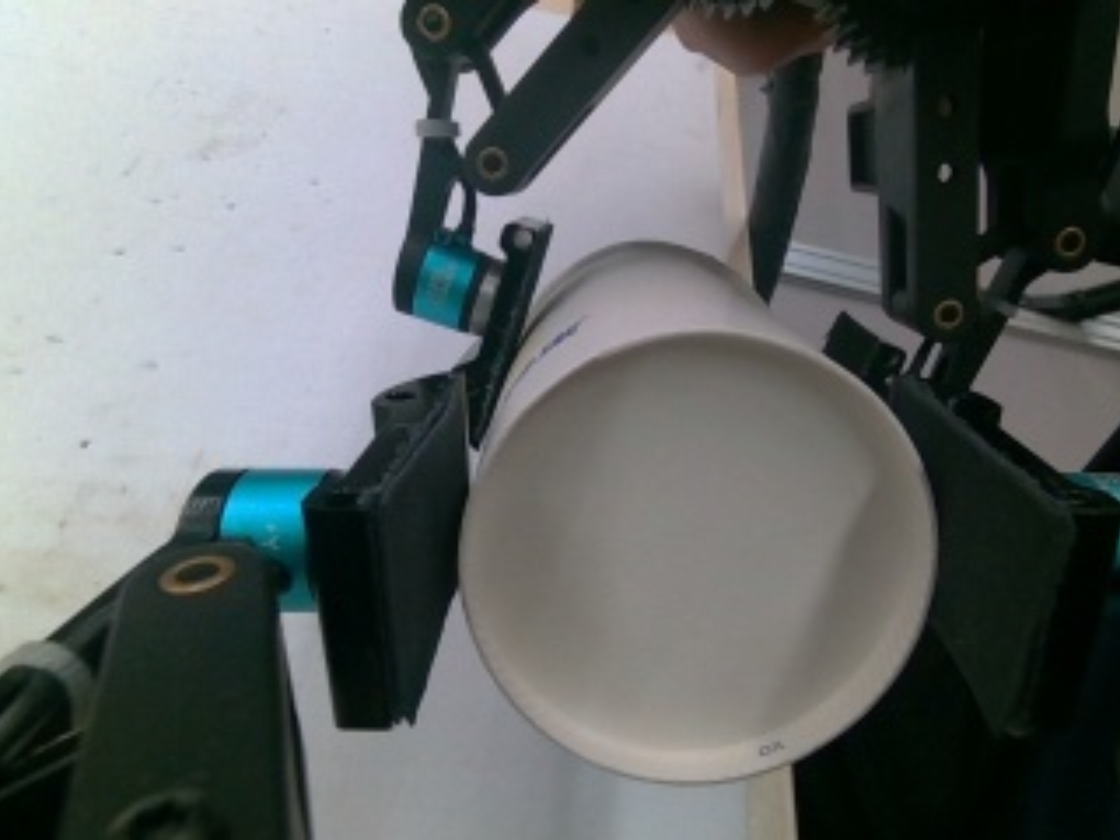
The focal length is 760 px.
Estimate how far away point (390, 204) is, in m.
0.304
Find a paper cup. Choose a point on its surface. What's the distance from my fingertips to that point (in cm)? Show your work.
Where the fingertips would meet: at (674, 469), depth: about 11.4 cm
Paper cup: at (698, 537), depth: about 8.5 cm
Forward = object depth - fingertip depth = 8.5 - 11.4 = -2.9 cm
Right of the fingertips: about 0.0 cm
Down from the fingertips: about 0.6 cm
Distance = sqrt(forward^2 + right^2 + down^2) = sqrt((-2.9)^2 + 0.0^2 + 0.6^2) = 3.0 cm
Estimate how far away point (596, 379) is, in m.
0.080
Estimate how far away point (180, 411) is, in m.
0.236
